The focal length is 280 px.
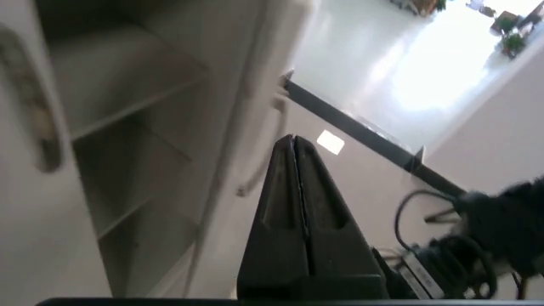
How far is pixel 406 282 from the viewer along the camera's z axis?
295 mm
